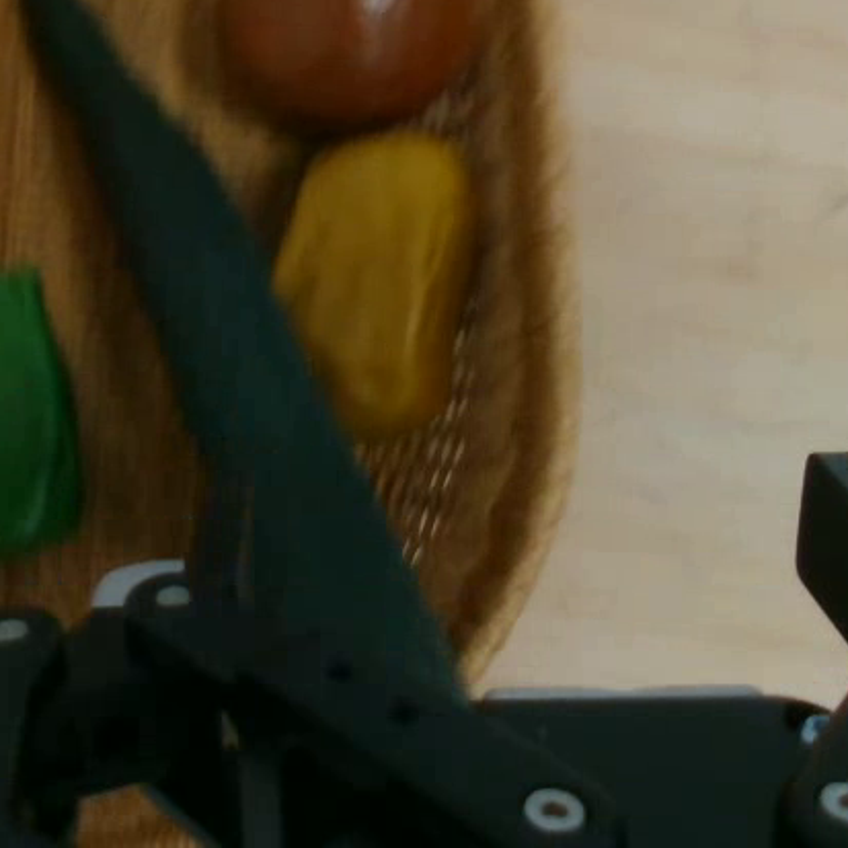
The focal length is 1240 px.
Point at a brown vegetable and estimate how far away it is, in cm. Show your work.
Position in the image: (345, 25)
Edges: (218, 38), (485, 23)
Size in the image = sqrt((485 - 218)**2 + (38 - 23)**2) = 267 px
Actual size ~ 8.1 cm
Distance from the camera = focal length * actual size / size in the image = 1240 * 8.1 / 267 = 37.6 cm
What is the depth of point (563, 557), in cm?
38.4
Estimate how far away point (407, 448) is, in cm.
36.5
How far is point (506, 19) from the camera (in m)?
0.373
